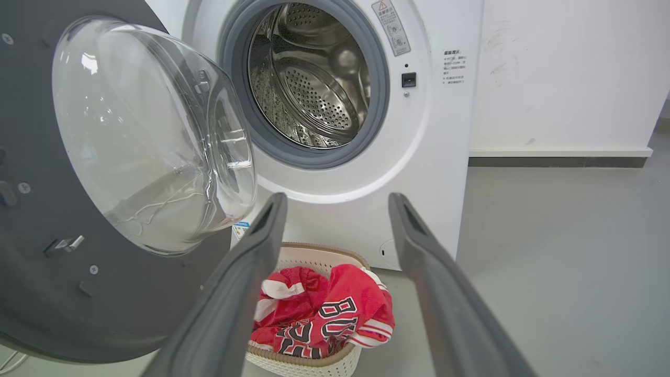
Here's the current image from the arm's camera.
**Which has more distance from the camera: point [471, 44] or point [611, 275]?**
Point [611, 275]

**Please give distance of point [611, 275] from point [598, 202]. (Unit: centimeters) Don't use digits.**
Thirty-one centimetres

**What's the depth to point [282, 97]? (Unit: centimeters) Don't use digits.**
Ninety centimetres

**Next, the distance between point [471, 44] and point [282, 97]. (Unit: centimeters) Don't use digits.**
Sixty-seven centimetres

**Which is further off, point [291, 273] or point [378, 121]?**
Point [291, 273]

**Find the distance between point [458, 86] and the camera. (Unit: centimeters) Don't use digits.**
Thirty-eight centimetres

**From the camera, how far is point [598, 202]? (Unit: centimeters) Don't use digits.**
Seventy-six centimetres

